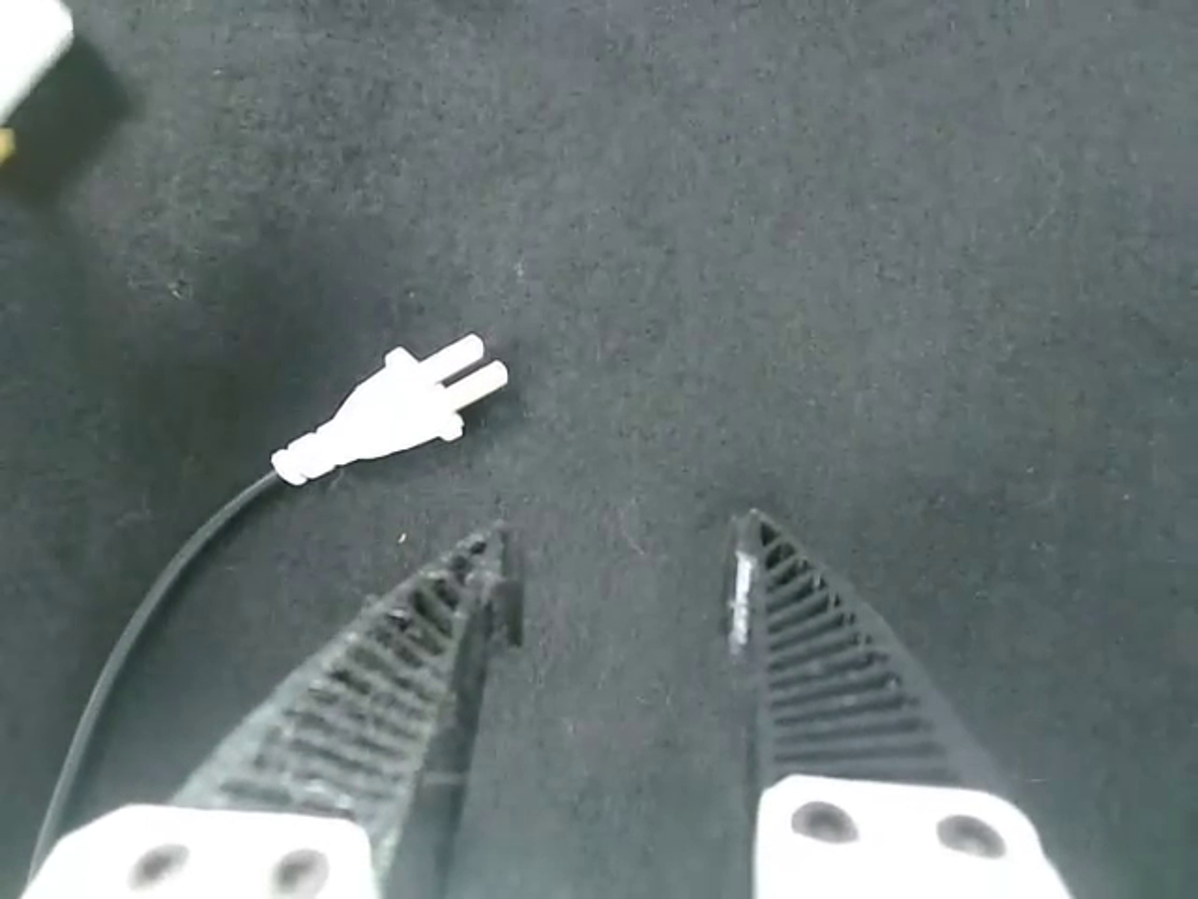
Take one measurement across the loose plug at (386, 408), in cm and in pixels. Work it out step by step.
Physical span ≈ 1.8 cm
Opposite edges: (376, 371), (399, 450)
Apparent span = sqrt((399 - 376)^2 + (450 - 371)^2) = 82 px
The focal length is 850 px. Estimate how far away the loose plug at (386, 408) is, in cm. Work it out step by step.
Depth = focal length * physical span / apparent span = 850 * 1.8 / 82 = 18.7 cm
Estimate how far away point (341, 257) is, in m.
0.193
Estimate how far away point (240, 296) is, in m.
0.192
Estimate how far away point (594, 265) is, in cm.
19.5
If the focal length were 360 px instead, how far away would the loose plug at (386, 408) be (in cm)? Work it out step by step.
Depth = focal length * physical span / apparent span = 360 * 1.8 / 82 = 7.9 cm
